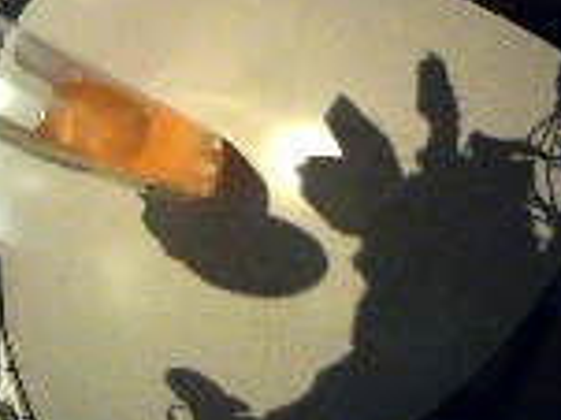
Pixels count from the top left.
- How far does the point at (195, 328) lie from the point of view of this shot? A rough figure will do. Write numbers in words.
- fourteen centimetres
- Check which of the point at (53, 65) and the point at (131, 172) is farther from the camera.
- the point at (131, 172)
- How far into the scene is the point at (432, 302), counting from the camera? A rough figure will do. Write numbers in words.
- eleven centimetres
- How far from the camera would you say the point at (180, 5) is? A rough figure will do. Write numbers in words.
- seventeen centimetres
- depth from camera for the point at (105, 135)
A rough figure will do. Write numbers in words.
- seven centimetres
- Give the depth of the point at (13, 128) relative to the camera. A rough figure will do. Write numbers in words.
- five centimetres
